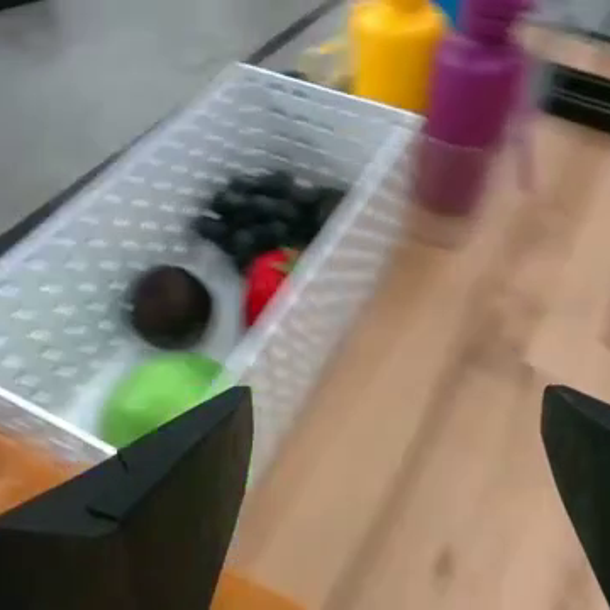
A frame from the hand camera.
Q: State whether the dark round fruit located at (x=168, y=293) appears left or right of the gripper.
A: Left
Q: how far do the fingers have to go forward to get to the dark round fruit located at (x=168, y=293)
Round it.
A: 24 centimeters
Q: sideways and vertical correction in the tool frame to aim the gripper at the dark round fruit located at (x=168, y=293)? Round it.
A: Left: 13 centimeters, then down: 5 centimeters
